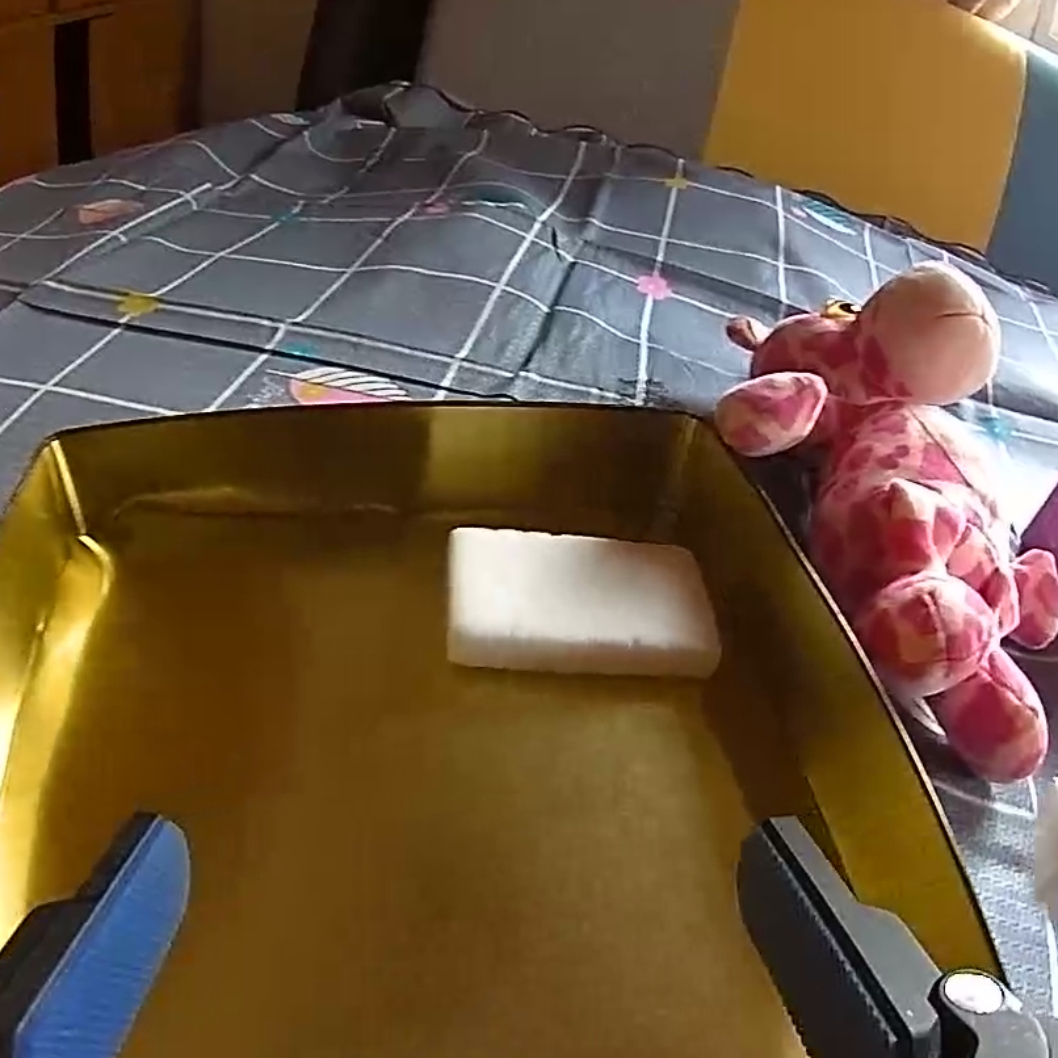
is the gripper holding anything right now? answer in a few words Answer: no, nothing between the jaws
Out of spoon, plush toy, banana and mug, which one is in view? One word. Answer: plush
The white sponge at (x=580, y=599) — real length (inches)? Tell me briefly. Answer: 3.8 inches end to end.
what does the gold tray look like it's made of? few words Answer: shiny metal
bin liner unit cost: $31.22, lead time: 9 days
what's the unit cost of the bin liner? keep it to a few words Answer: $31.22
